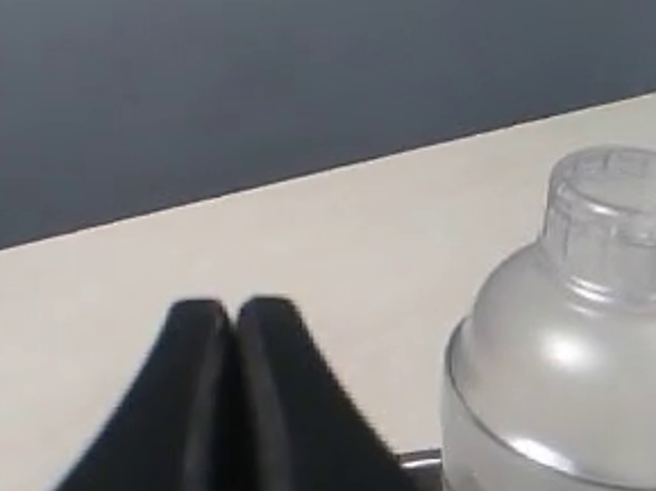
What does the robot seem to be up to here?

Reaching towards items on a table

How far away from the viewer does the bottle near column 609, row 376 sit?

Estimated at 29.5 cm.

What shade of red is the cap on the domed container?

Colourless

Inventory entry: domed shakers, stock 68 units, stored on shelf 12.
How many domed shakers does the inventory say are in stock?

The inventory lists 68 units in stock.

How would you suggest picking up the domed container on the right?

Grip it gently around the narrow top and keep it upright, in case the cap is loose.

